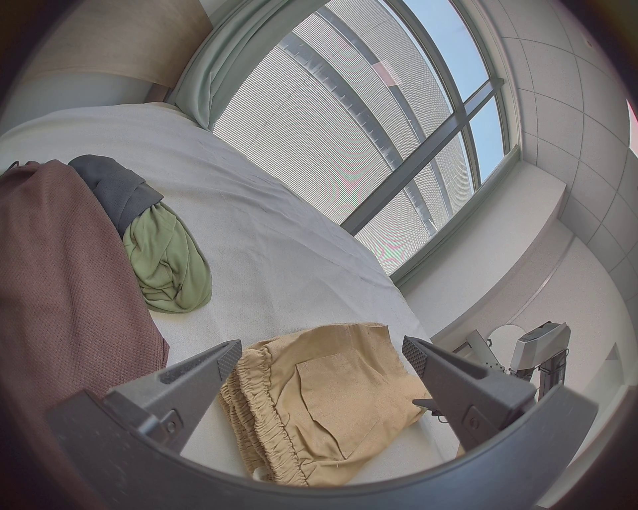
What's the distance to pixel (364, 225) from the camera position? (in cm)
149.6 centimetres
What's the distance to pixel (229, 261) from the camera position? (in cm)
26.6 centimetres
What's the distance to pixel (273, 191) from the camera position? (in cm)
74.3 centimetres
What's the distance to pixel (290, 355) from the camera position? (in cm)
16.4 centimetres
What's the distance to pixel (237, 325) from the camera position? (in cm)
20.1 centimetres
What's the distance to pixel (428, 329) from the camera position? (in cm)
165.5 centimetres
